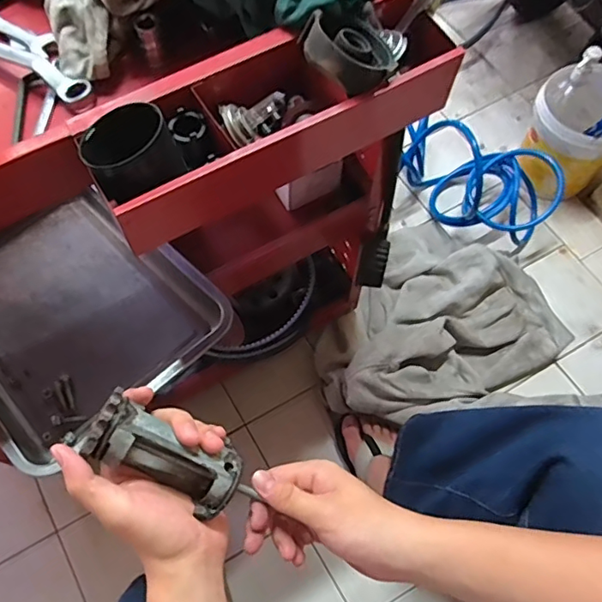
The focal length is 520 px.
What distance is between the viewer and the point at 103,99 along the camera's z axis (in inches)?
19.10

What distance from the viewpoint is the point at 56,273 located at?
67.8 cm

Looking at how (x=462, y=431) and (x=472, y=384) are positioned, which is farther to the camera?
(x=472, y=384)

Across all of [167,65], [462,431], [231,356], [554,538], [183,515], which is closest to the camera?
[183,515]

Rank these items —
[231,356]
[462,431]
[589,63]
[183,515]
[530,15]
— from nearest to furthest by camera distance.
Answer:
[183,515] < [462,431] < [231,356] < [589,63] < [530,15]

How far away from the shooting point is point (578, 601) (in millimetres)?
352

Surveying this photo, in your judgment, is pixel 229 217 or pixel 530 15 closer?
pixel 229 217

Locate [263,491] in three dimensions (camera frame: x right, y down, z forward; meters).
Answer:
(-0.030, 0.148, 0.388)

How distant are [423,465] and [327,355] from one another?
0.311m

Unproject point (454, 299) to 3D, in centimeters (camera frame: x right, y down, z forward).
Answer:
(29.7, 0.5, 106.5)

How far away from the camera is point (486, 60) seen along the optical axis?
1.381m

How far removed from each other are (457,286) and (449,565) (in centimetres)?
75.7

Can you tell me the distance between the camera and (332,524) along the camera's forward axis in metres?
0.366

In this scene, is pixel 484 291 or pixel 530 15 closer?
pixel 484 291

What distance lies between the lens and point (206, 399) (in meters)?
1.004

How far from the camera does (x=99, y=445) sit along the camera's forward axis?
1.076 feet

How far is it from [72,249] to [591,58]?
0.941 meters

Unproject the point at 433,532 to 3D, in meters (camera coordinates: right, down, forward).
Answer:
(0.096, 0.171, 0.376)

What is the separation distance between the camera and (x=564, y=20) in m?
1.394

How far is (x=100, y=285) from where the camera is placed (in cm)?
67.3

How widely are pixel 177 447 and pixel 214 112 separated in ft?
0.861

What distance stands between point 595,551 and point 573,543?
1.4cm

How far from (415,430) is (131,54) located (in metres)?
0.637
